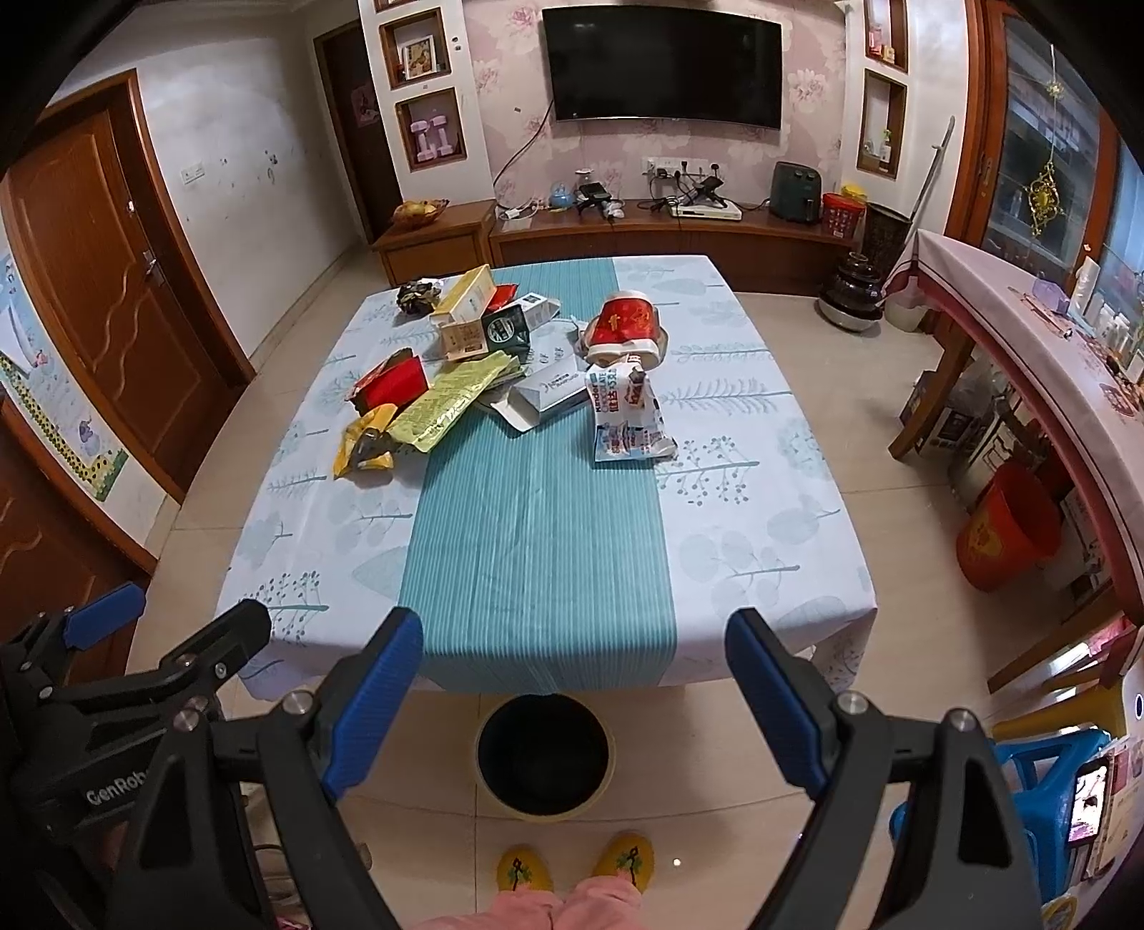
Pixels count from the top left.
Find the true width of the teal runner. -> Approximately 22.5 centimetres.
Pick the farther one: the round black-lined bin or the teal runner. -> The round black-lined bin is the farther one.
